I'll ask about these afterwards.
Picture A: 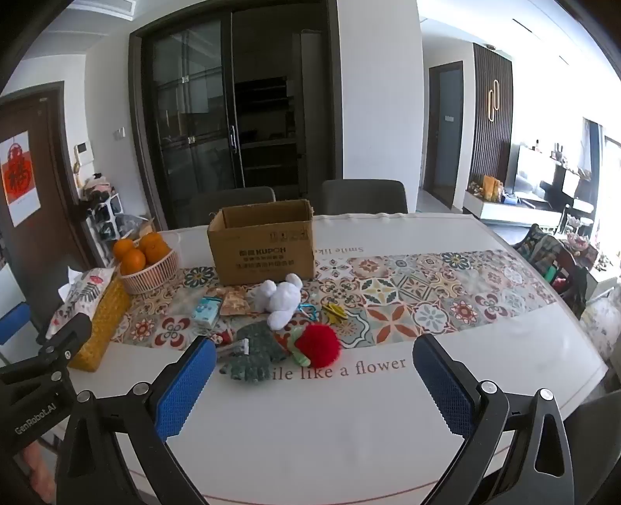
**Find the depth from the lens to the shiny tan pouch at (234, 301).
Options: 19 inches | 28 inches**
19 inches

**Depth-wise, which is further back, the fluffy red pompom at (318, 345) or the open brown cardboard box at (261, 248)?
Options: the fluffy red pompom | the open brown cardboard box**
the open brown cardboard box

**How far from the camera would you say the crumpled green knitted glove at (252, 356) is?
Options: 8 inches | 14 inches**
14 inches

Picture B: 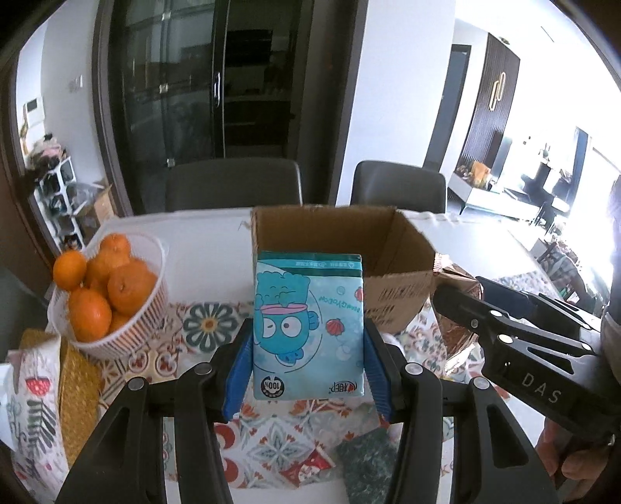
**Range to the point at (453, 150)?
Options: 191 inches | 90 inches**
90 inches

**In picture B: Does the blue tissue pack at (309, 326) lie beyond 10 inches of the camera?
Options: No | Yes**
No

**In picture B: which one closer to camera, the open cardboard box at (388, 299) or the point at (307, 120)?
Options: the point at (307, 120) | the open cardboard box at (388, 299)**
the open cardboard box at (388, 299)

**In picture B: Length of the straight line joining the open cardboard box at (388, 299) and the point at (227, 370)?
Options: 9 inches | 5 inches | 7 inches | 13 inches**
9 inches

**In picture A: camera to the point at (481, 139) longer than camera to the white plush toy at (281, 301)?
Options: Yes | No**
Yes

